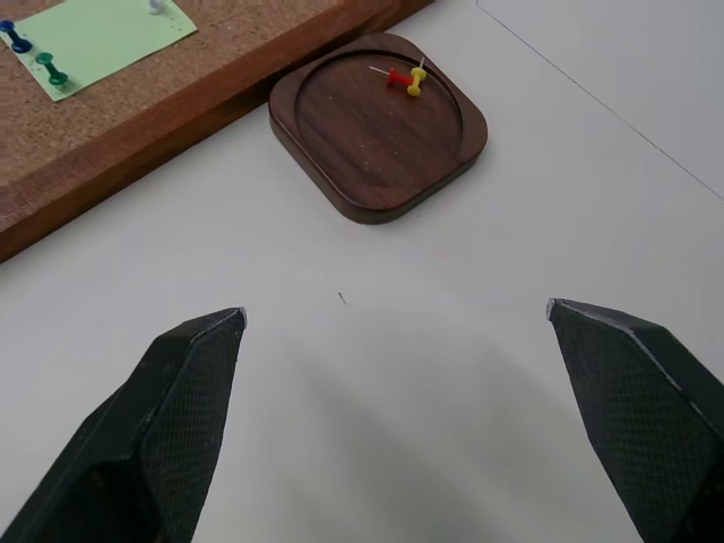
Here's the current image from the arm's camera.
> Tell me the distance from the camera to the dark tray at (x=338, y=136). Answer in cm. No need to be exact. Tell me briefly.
21 centimetres from the camera.
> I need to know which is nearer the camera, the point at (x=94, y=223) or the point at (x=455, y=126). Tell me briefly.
The point at (x=94, y=223) sits closer.
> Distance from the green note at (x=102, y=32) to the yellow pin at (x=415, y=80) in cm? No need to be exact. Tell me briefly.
About 15 centimetres apart.
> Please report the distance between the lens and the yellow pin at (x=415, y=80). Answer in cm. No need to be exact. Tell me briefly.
22 centimetres from the camera.
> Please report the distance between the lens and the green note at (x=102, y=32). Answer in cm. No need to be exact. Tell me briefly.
21 centimetres.
